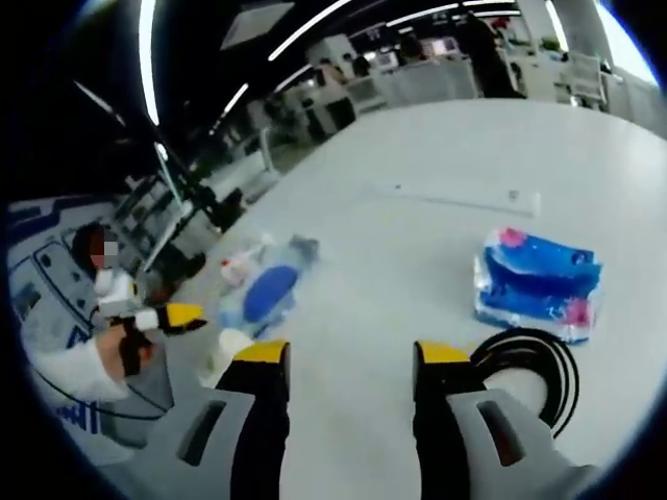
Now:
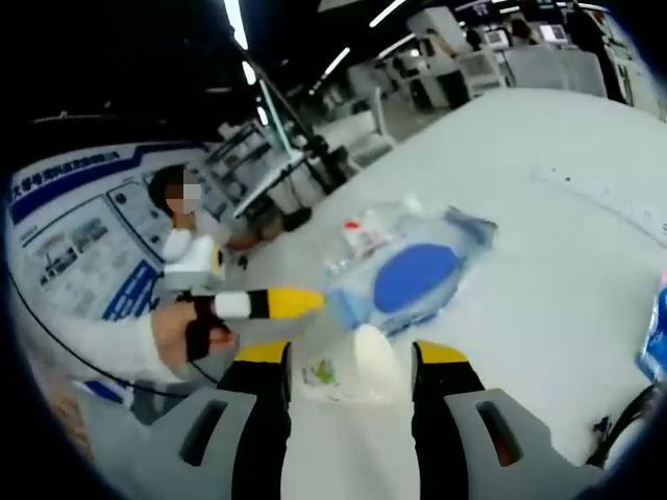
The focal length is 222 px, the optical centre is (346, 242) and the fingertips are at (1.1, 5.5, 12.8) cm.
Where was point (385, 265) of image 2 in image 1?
[251, 287]
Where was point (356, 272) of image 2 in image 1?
[233, 297]
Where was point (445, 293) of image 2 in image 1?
[289, 299]
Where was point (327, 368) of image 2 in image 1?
[210, 362]
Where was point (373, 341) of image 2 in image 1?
[237, 340]
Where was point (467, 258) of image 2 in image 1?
[302, 272]
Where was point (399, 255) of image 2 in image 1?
[260, 278]
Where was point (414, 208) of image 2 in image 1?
[268, 241]
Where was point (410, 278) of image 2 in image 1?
[266, 294]
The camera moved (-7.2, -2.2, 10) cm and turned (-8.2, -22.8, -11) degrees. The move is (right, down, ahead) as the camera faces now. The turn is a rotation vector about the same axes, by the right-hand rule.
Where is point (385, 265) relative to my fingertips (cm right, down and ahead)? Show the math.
Match in image 1: (251, 287)
Lens distortion: too large to triangulate
Depth ≈ 28.6 cm
Right of the camera = (x - centre x) * depth / focal length = (385 - 346) * 28.6 / 222 = 5.0 cm
Down from the camera = (y - centre y) * depth / focal length = (265 - 242) * 28.6 / 222 = 3.0 cm
From the fingertips = (right, down, depth) - fingertips = (5.0, 3.0, 28.6) - (1.1, 5.5, 12.8) = (3.9, -2.5, 15.8) cm
Between the fingers? no
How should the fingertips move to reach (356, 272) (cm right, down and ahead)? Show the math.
Match in image 1: (233, 297)
Lens distortion: too large to triangulate
Depth ≈ 30.5 cm
Right of the camera = (x - centre x) * depth / focal length = (356 - 346) * 30.5 / 222 = 1.4 cm
Down from the camera = (y - centre y) * depth / focal length = (272 - 242) * 30.5 / 222 = 4.1 cm
From the fingertips = (right, down, depth) - fingertips = (1.4, 4.1, 30.5) - (1.1, 5.5, 12.8) = (0.3, -1.4, 17.7) cm
Between the fingers? no
